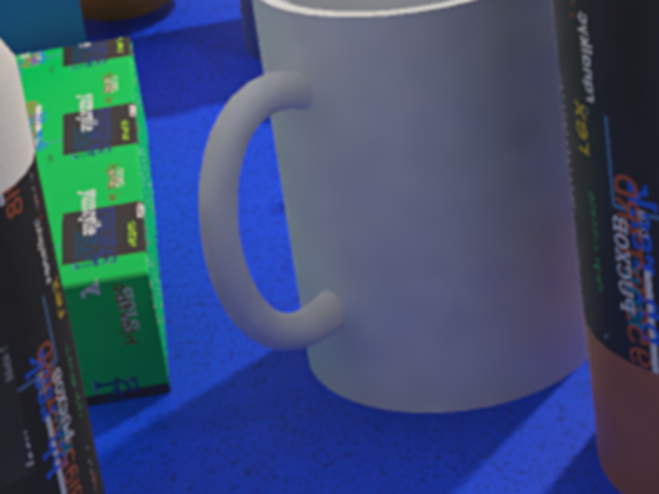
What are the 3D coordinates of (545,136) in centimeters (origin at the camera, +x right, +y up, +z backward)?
(5.5, 2.8, -57.2)

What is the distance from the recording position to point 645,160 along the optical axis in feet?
1.613

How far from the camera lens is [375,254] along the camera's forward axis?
0.576 m

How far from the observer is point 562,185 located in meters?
0.582

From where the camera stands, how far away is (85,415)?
0.501 meters

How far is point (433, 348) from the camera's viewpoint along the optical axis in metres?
0.584

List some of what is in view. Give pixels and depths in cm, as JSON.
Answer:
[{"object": "mug", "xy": [410, 161], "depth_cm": 56.1}, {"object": "box", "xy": [100, 212], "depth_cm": 64.4}]

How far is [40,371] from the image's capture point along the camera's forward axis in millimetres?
477

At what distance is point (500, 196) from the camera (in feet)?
1.866

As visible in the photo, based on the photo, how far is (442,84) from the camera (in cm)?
55.2

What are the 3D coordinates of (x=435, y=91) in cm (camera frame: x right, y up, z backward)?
(2.6, 3.8, -55.3)
